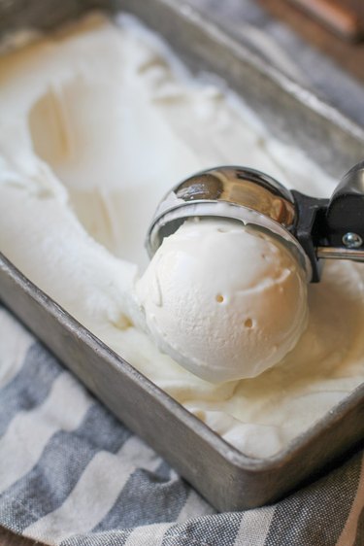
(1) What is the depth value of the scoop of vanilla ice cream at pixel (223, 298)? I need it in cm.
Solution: About 35.7 centimetres
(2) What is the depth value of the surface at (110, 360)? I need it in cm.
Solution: About 35.0 centimetres
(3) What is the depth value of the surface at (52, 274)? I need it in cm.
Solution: About 40.9 centimetres
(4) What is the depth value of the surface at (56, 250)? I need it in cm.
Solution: About 41.6 centimetres
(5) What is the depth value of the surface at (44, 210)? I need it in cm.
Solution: About 42.9 centimetres
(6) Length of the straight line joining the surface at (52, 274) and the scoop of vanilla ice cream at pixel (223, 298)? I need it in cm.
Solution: About 7.8 centimetres
